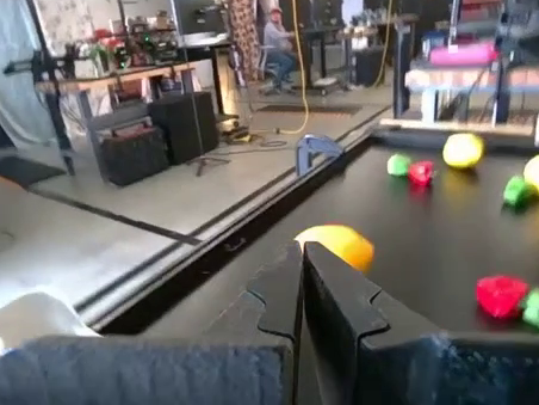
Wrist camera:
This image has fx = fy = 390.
<question>What's the horizontal offset of the yellow lemon at pixel (336, 237) from the tool tip in this view, in m? Tell me briefly.</question>
<answer>0.050 m right.</answer>
<question>How far forward until the jaws are level with the yellow lemon at pixel (336, 237), in m? Tell me briefly.</question>
<answer>0.222 m in the pointing direction.</answer>
